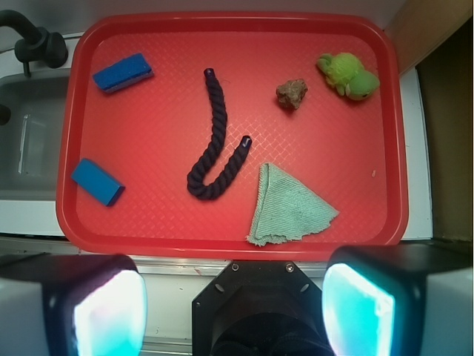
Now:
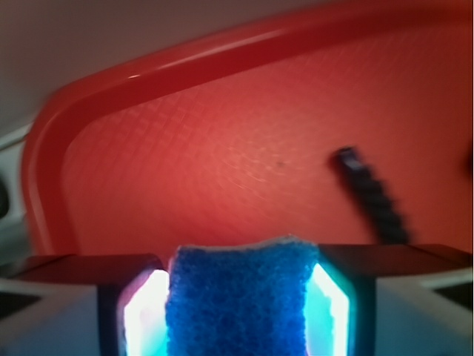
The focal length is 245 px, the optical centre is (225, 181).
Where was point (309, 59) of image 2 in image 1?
[202, 35]
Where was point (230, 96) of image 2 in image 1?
[157, 42]
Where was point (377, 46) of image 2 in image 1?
[241, 36]
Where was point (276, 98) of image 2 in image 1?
[178, 48]
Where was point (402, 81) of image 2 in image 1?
[248, 56]
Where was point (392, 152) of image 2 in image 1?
[228, 88]
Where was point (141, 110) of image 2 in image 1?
[115, 39]
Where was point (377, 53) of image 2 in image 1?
[239, 40]
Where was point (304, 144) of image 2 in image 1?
[184, 73]
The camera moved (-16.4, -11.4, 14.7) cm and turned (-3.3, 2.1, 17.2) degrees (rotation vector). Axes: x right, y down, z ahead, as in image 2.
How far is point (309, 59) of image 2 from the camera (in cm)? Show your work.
Match in image 1: (202, 35)
Lens distortion: small
Without the rotation = (202, 35) rotated by (3.3, -2.1, -17.2) degrees = (146, 30)
Disparity in x = 146 - 309 = -163 px
Pixels from centre = 146 - 225 = -79 px
Depth = (focal length * move right - pixels from centre * move ahead) / disparity = (245 * (-16.4) - (-79) * 14.7) / (-163) = (-4018 - (-1161.3)) / (-163) = -2856.7 / (-163) = 17.5 cm
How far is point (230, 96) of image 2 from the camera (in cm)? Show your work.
Match in image 1: (157, 42)
Lens distortion: small
Without the rotation = (157, 42) rotated by (3.3, -2.1, -17.2) degrees = (103, 50)
Disparity in x = 103 - 230 = -127 px
Pixels from centre = 103 - 225 = -122 px
Depth = (focal length * move right - pixels from centre * move ahead) / disparity = (245 * (-16.4) - (-122) * 14.7) / (-127) = (-4018 - (-1793.4)) / (-127) = -2224.6 / (-127) = 17.5 cm
